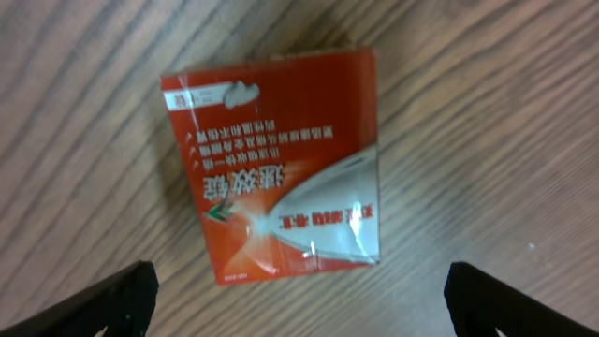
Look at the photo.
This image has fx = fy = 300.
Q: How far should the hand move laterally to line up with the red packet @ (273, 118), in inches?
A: left by 0.3 inches
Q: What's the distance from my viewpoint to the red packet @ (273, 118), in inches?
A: 4.1 inches
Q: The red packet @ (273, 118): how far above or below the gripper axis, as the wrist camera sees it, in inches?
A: up by 1.7 inches
